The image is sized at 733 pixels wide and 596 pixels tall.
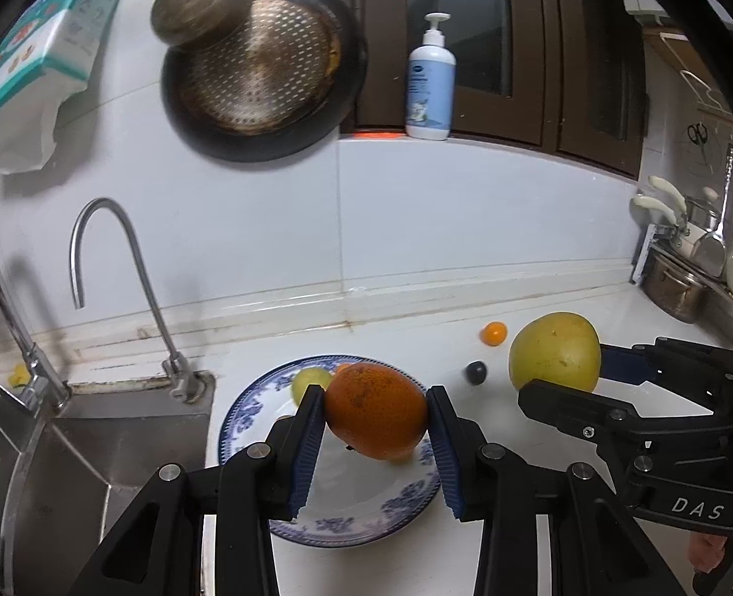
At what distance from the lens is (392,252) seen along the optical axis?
16.25 inches

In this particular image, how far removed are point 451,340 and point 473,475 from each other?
0.345 metres

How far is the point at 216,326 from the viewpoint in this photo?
1.271ft

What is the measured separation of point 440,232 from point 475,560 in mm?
386

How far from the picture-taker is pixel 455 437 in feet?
0.278

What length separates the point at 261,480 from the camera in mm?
68

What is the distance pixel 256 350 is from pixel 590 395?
1.241ft

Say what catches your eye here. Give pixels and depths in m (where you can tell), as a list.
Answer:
- rack [644, 254]
- pump bottle [430, 84]: 0.310 m
- steel sink [72, 466]
- blue-patterned plate [258, 405]: 0.295 m
- green fruit [309, 379]
- dark round fruit [476, 371]: 0.320 m

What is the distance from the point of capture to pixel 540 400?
11.2 cm

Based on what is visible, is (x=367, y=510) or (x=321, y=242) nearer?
(x=367, y=510)

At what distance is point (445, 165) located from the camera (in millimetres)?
364

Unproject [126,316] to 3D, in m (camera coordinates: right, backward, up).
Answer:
(-0.356, -0.353, -0.021)

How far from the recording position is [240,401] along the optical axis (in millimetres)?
292

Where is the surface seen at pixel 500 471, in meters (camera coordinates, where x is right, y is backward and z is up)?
(0.035, -0.066, -0.045)

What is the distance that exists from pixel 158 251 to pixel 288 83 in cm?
25.6

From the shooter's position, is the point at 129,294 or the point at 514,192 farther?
the point at 514,192

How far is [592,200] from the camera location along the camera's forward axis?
0.442 meters

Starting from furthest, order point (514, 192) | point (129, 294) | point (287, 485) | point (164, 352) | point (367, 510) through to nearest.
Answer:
point (514, 192) > point (164, 352) > point (129, 294) > point (367, 510) > point (287, 485)
